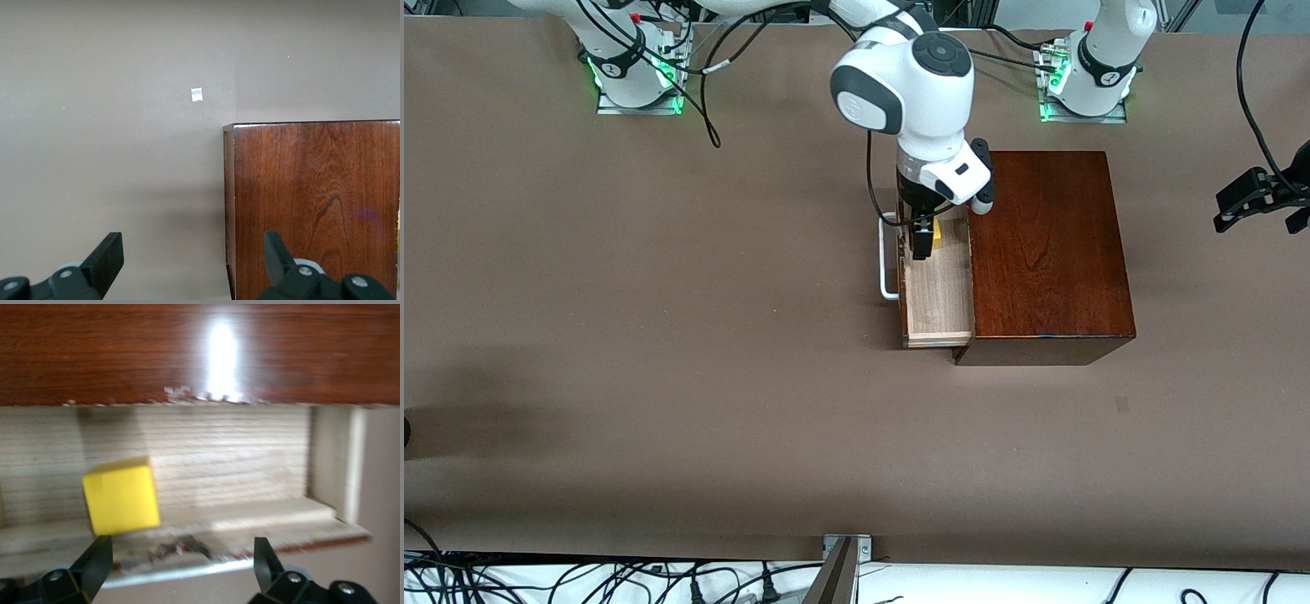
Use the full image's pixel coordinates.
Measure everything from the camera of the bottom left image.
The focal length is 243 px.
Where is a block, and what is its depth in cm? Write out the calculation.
Position in the image: (122, 497)
Edges: (86, 504), (156, 490)
Size in the image = √((156 − 86)² + (504 − 490)²) = 71 px
Actual size ≈ 5.1 cm
Depth = focal length × actual size / size in the image = 243 × 5.1 / 71 = 17.5 cm
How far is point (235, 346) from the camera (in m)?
0.14
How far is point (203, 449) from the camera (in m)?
0.24
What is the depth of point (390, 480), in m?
0.31
